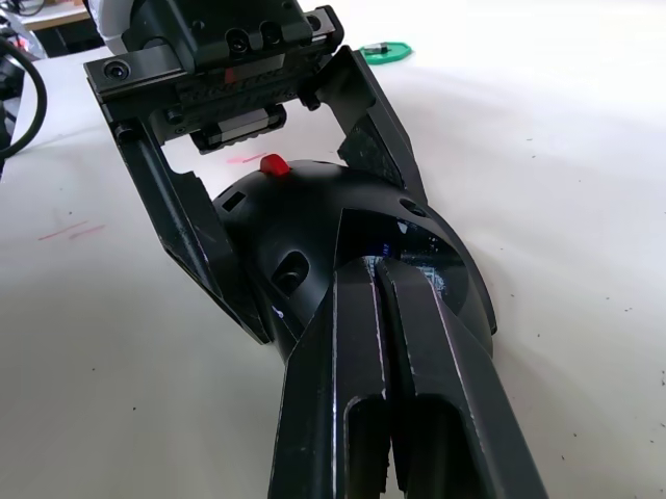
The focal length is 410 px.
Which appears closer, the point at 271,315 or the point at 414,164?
the point at 271,315

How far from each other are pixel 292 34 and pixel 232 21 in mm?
17

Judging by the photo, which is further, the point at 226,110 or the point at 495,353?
the point at 226,110

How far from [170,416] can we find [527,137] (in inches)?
7.19

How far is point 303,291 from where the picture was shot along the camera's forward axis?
0.097 m

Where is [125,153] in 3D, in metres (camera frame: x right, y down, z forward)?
(-0.057, -0.025, 0.112)

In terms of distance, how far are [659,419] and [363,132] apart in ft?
0.367

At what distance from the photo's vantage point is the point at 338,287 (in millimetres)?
84

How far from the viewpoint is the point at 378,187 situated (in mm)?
123

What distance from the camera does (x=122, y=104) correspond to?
0.110 meters

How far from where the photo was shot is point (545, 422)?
9.5 centimetres

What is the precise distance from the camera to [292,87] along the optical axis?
14.9 cm

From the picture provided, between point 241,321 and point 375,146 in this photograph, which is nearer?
point 241,321

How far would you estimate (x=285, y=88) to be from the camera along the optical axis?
0.146 meters

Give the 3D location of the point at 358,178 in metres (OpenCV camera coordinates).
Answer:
(0.008, -0.021, 0.128)

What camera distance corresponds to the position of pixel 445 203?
0.534 feet

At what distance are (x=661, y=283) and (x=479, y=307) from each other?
6.2cm

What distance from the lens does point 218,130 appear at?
0.145 meters

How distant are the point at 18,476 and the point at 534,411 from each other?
5.03 inches

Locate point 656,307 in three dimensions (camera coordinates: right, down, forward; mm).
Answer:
(91, 18, 113)

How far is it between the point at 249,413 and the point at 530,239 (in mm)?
107
